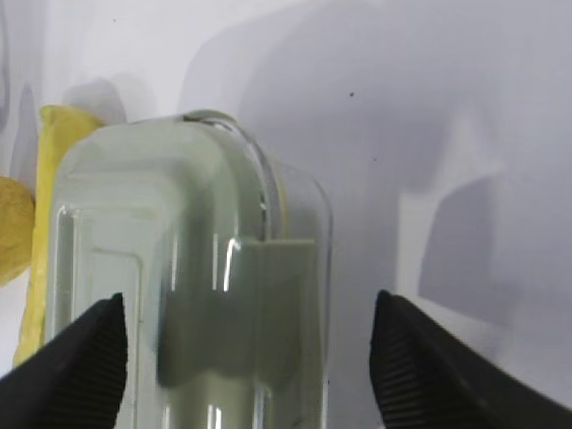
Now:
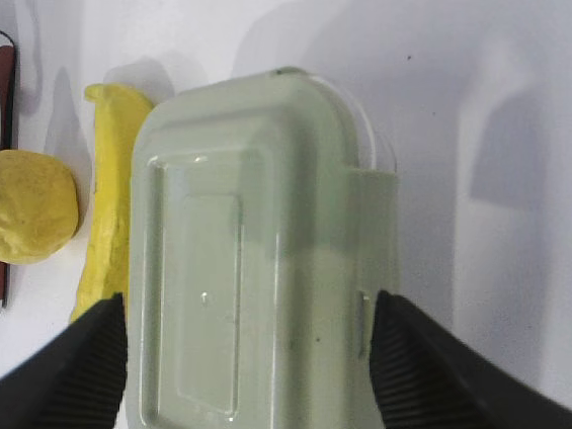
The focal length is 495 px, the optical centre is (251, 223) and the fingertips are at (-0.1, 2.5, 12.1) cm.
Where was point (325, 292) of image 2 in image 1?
[219, 387]
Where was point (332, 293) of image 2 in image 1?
[227, 389]
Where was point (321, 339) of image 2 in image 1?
out of view
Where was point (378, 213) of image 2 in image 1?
[285, 291]
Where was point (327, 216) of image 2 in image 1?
[222, 293]
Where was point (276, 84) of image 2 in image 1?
[178, 134]
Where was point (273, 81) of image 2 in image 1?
[176, 130]
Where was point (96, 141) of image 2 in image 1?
[39, 170]
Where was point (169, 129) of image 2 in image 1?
[78, 175]
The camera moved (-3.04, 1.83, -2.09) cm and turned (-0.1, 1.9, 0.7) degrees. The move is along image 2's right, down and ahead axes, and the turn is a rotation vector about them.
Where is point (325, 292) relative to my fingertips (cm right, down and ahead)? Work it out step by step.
Match in image 1: (219, 387)
Lens distortion: small
Without the rotation = (219, 387) rotated by (0.1, -1.9, -0.7) degrees = (205, 387)
Disparity in x = 205 − 325 = -120 px
Pixels from centre = 205 − 251 = -46 px
Depth = (focal length × move right − pixels from centre × move ahead) / disparity = (495 × (-3.04) − (-46) × (-2.09)) / (-120) = (-1504.8 − 96.14) / (-120) = -1600.94 / (-120) = 13.3 cm
Right of the camera = (x − centre x) × depth / focal length = (325 − 251) × 13.3 / 495 = 2.0 cm
Down from the camera = (y − centre y) × depth / focal length = (292 − 223) × 13.3 / 495 = 1.9 cm
From the fingertips = (right, down, depth) − fingertips = (2.0, 1.9, 13.3) − (-0.1, 2.5, 12.1) = (2.1, -0.6, 1.2) cm
Between the fingers? maybe
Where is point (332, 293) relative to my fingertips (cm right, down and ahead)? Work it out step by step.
Match in image 1: (227, 389)
Lens distortion: small
Without the rotation = (227, 389) rotated by (0.1, -1.9, -0.7) degrees = (213, 389)
Disparity in x = 213 − 332 = -119 px
Pixels from centre = 213 − 251 = -38 px
Depth = (focal length × move right − pixels from centre × move ahead) / disparity = (495 × (-3.04) − (-38) × (-2.09)) / (-119) = (-1504.8 − 79.42) / (-119) = -1584.22 / (-119) = 13.3 cm
Right of the camera = (x − centre x) × depth / focal length = (332 − 251) × 13.3 / 495 = 2.2 cm
Down from the camera = (y − centre y) × depth / focal length = (293 − 223) × 13.3 / 495 = 1.9 cm
From the fingertips = (right, down, depth) − fingertips = (2.2, 1.9, 13.3) − (-0.1, 2.5, 12.1) = (2.3, -0.6, 1.2) cm
Between the fingers? maybe
